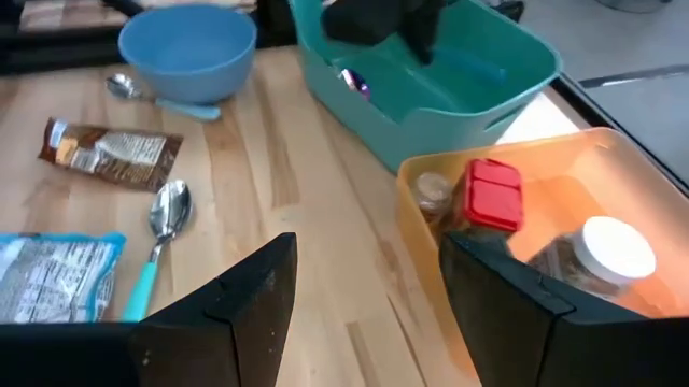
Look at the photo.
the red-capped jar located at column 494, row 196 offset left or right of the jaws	Right by 0.110 m.
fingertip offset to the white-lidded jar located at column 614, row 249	Right by 0.168 m; down by 0.061 m; forward by 0.105 m.
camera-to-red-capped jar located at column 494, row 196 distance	0.279 m.
